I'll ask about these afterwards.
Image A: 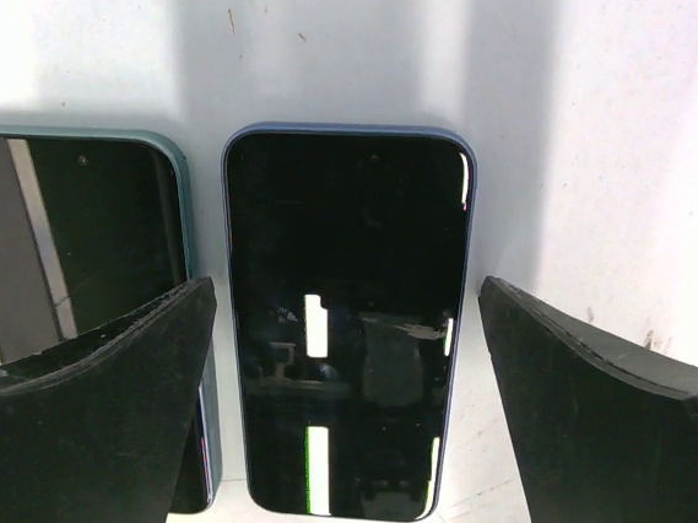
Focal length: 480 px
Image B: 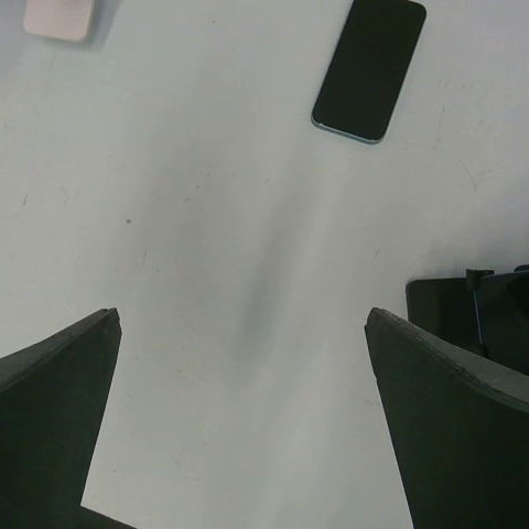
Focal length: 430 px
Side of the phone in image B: right.
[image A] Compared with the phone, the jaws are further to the right in the image.
